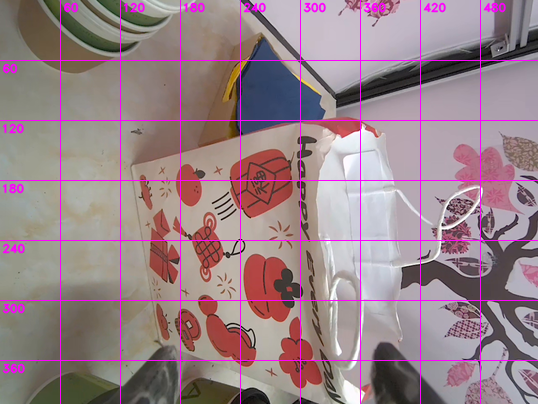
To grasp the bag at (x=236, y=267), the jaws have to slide left.
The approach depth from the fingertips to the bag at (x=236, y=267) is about 14.4 cm.
